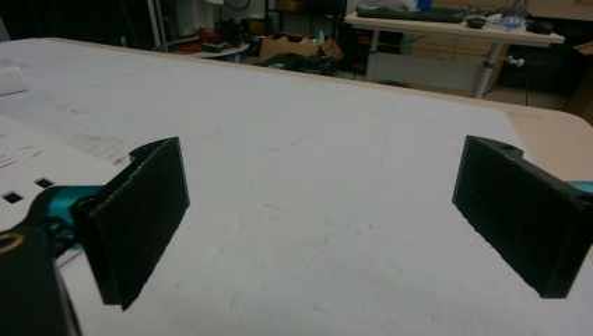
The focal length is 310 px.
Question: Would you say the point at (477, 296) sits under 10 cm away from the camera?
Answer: no

